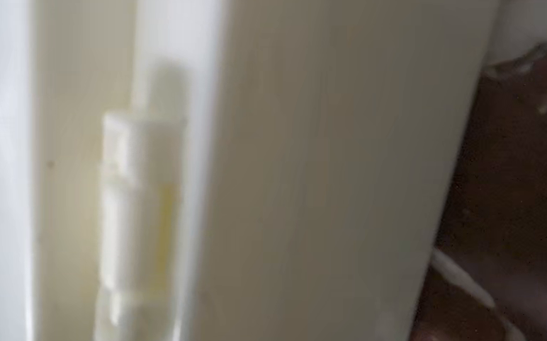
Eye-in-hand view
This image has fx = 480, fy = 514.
How far into the scene is the moulded white hinge at 139,233, counting from the camera? Give it in inches.
2.4 inches.
If I'm looking through this camera, how far away is point 408,305? Give it in inches.
4.8 inches.
please estimate depth for point 77,320
Give it in inches.
2.6 inches.
Give me the depth of point 459,279. Give it in inches.
4.6 inches.
